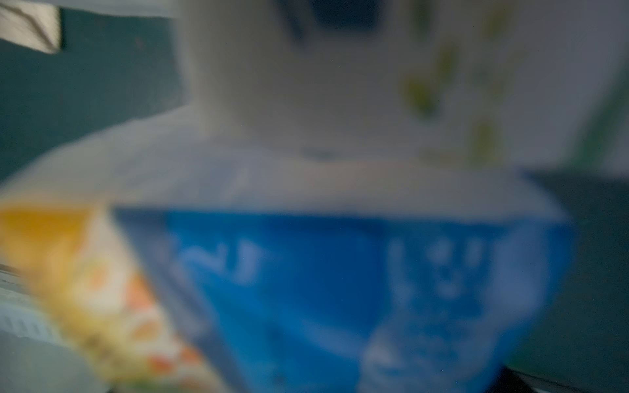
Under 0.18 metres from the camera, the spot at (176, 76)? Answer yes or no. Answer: yes
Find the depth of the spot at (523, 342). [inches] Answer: 6.3 inches
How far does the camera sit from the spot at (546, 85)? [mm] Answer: 100 millimetres
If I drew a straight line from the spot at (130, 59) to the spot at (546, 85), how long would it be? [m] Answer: 0.188 metres
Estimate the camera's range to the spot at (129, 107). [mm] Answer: 107 millimetres
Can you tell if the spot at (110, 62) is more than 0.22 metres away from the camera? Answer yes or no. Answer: no
